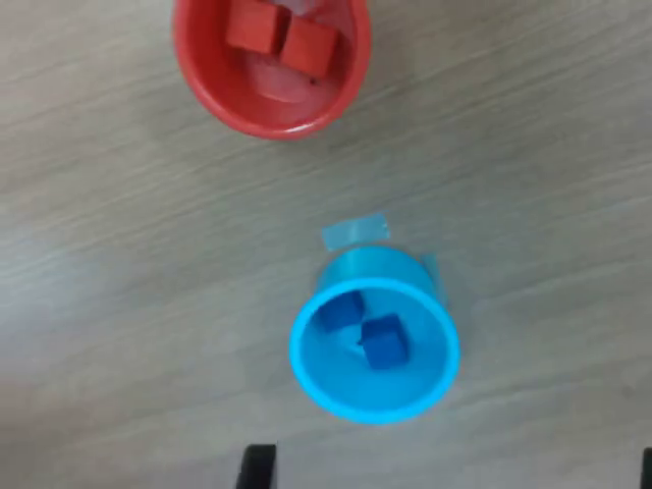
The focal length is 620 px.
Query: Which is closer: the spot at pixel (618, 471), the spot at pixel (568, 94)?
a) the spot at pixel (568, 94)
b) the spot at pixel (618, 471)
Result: a
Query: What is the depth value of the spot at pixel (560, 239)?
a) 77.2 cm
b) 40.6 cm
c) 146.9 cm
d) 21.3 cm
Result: b
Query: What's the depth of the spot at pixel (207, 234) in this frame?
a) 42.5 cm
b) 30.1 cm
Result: a
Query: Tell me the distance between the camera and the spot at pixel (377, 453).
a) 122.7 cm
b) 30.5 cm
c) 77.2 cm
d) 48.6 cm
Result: d
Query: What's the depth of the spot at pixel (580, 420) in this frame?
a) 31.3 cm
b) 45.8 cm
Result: b
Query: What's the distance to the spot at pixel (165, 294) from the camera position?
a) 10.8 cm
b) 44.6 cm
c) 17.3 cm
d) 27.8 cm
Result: b
